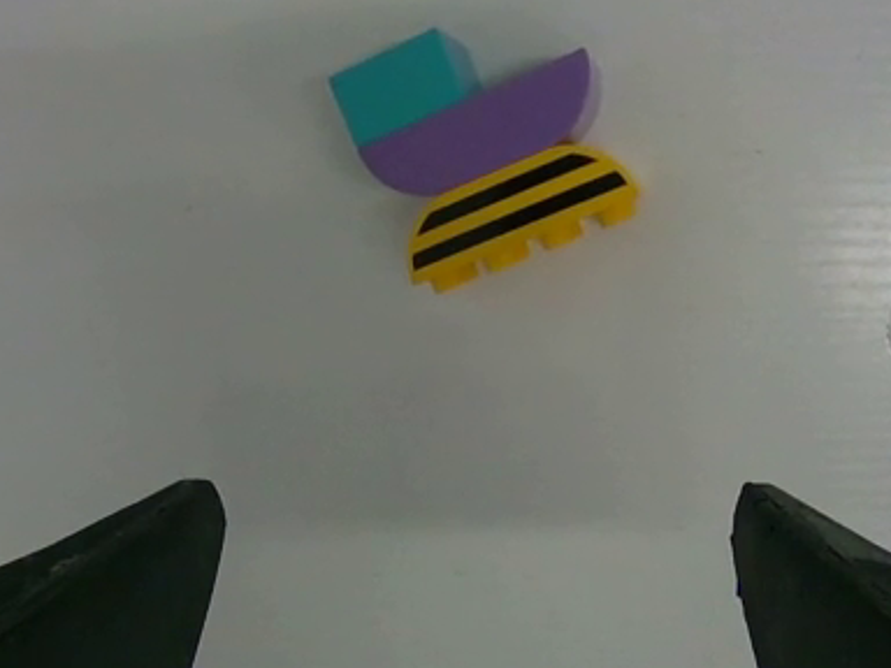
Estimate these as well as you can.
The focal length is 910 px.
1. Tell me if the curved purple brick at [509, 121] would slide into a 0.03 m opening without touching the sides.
yes
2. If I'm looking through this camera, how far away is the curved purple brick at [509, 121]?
0.223 m
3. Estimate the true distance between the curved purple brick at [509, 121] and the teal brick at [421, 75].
0.025 m
